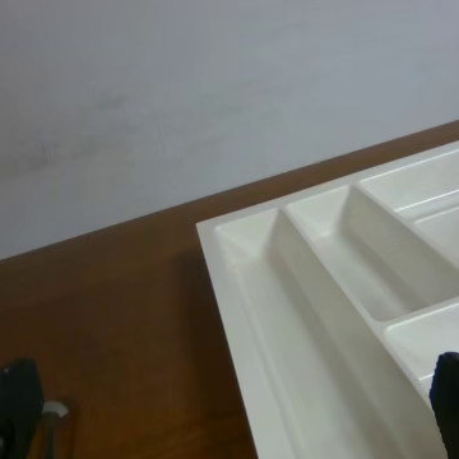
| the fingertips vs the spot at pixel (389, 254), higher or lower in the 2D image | lower |
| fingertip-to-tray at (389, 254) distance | 31.7 cm |
